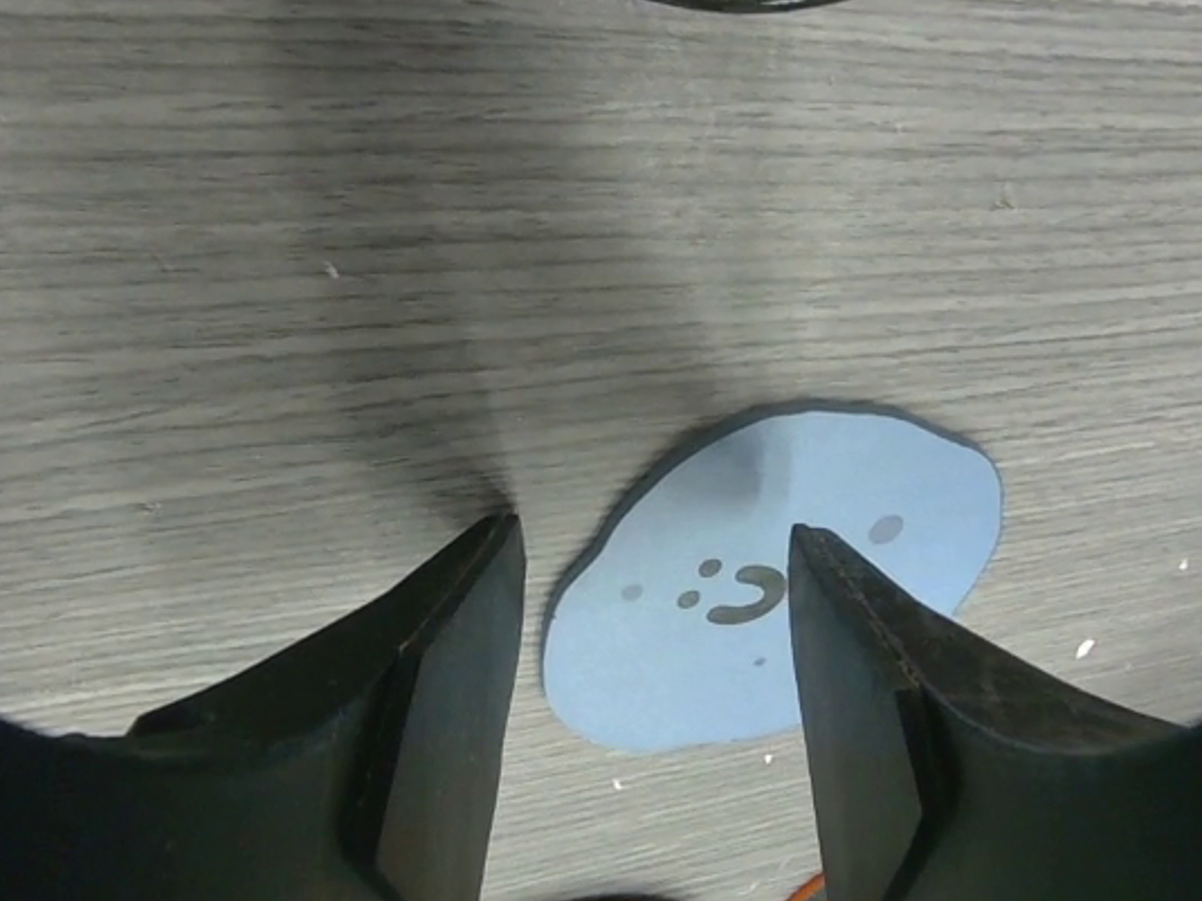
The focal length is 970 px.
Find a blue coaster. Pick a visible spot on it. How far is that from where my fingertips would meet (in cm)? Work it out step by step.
Where the fingertips would meet: pixel (648, 540), depth ≈ 14.9 cm
Blue coaster: pixel (666, 632), depth ≈ 17.4 cm
Forward = object depth − fingertip depth = 17.4 − 14.9 = 2.5 cm
Right of the fingertips ≈ 0.3 cm
Down from the fingertips ≈ 2.0 cm
Distance = √(forward² + right² + down²) = √(2.5² + 0.3² + 2.0²) = 3.2 cm
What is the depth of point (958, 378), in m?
0.162
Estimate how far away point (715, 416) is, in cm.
15.0
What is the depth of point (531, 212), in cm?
12.1
